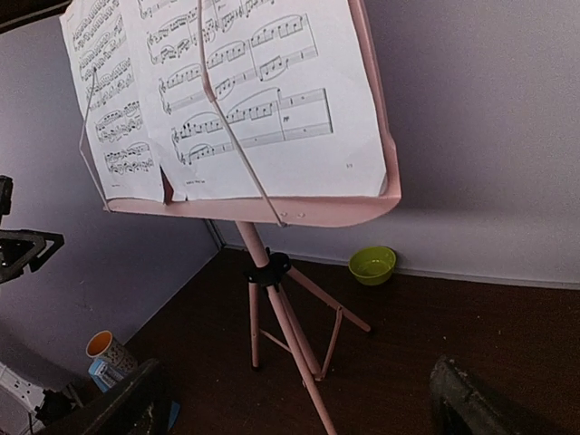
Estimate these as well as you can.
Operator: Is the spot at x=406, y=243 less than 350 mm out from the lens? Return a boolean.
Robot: false
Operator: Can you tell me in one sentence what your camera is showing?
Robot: A pink music stand with sheet music on it stands on a dark floor near pale walls, with a bowl on the floor behind it and a few other items off to the left.
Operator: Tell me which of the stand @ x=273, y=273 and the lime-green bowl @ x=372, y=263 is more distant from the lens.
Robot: the lime-green bowl
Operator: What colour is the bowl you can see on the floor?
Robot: Lime green
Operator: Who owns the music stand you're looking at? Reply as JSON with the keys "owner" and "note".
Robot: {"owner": null, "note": "I can't tell who owns the music stand from the picture."}
